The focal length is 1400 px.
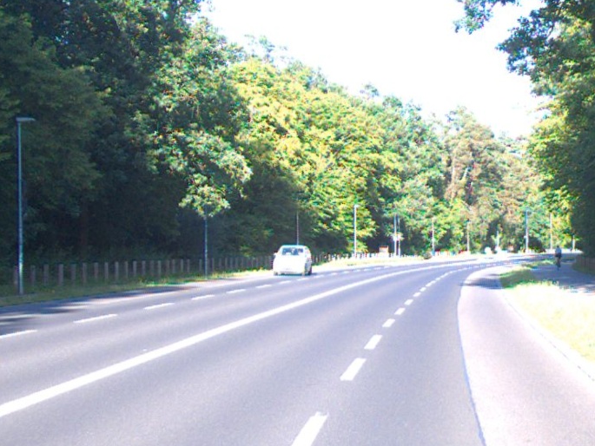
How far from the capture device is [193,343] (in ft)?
72.3

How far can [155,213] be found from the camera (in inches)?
2831

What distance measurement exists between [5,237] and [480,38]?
66.0 feet

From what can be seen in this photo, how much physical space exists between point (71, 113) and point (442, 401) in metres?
41.0

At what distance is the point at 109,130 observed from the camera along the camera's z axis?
6217cm

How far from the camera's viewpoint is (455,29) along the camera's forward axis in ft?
120

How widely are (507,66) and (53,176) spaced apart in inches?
985

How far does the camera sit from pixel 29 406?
13331 mm

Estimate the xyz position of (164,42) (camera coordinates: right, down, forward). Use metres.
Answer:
(-5.89, -7.77, 64.15)

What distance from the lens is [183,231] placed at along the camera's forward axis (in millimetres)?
72065

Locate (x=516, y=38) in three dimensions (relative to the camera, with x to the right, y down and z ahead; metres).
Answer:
(6.00, -4.83, 38.22)

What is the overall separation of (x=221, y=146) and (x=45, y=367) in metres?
48.7

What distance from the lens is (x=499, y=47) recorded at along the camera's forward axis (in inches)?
1508

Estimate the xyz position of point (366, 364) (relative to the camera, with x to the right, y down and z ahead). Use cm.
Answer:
(88, 172, 1784)

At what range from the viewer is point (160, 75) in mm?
61210

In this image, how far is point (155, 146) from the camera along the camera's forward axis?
2722 inches
